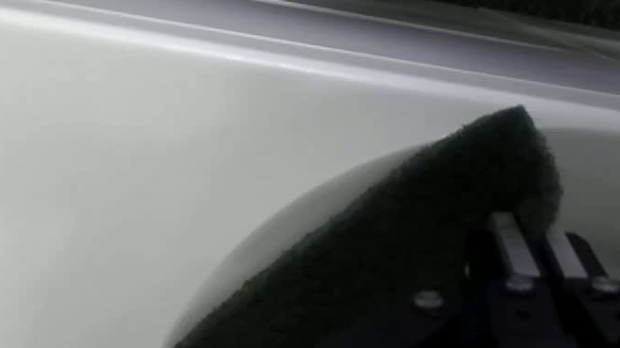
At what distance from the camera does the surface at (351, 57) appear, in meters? The camera is 0.193 meters from the surface at (351, 57).
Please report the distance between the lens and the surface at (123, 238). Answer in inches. Looks like 8.0 inches.
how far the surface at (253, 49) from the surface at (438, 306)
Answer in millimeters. About 99 millimeters, straight-line.
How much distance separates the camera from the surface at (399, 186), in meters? It's about 0.163 meters away.
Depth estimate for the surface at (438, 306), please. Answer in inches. The camera is 4.7 inches from the surface at (438, 306).
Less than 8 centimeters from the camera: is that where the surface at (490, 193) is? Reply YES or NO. NO
